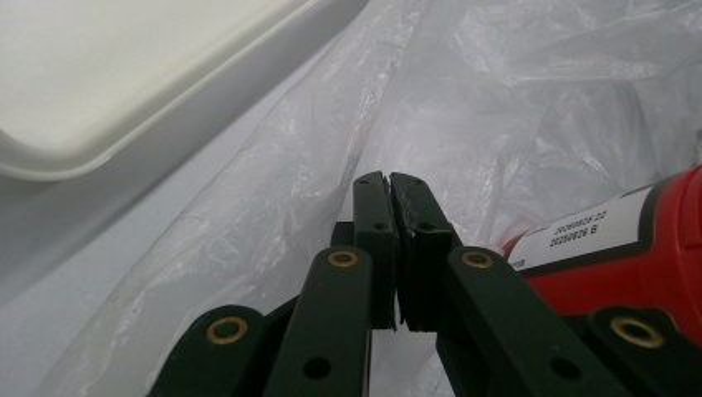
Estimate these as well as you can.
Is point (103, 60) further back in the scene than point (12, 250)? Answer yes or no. yes
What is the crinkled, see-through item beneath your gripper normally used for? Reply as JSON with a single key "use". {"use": "holding, carrying or wrapping items"}
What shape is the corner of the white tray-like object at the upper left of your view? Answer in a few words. Smoothly rounded
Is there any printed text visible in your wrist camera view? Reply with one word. Yes
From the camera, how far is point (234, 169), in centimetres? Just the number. 11.6
